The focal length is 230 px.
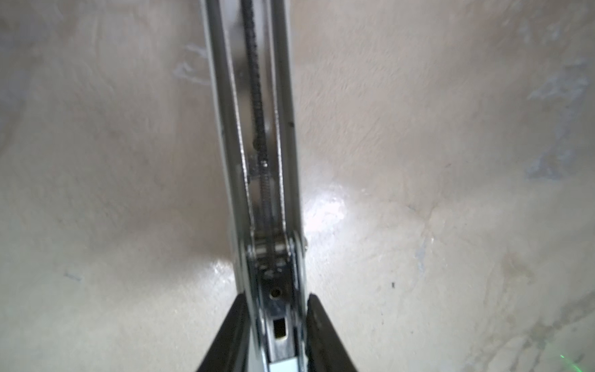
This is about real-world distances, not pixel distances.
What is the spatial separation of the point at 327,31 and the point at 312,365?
0.11 m

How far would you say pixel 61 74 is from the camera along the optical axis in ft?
0.22

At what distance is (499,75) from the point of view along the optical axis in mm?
107

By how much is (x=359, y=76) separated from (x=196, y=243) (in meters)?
0.10

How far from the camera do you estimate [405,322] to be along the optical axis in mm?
145

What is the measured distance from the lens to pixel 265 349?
90 millimetres

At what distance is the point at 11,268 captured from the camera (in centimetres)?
8.3

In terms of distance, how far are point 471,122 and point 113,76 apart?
15.0cm

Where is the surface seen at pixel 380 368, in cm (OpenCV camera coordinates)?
(5.1, 10.8, 15.3)

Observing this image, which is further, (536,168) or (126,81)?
(536,168)

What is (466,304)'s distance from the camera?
0.498 feet

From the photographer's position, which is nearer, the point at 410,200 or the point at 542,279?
the point at 410,200

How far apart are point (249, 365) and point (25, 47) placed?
0.12 metres

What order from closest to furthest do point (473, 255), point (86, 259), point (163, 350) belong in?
point (86, 259) < point (163, 350) < point (473, 255)

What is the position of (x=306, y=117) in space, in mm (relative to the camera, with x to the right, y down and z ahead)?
(3, -26, 92)

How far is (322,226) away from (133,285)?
9.0 centimetres

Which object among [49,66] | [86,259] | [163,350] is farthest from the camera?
[163,350]

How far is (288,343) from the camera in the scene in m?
0.09

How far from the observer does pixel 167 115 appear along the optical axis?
8.0cm

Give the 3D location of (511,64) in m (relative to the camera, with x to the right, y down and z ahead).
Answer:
(0.093, -0.050, 0.107)

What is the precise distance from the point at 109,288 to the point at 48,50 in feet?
0.29

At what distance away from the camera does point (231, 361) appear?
0.06 metres

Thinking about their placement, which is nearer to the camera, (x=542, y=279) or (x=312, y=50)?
(x=312, y=50)
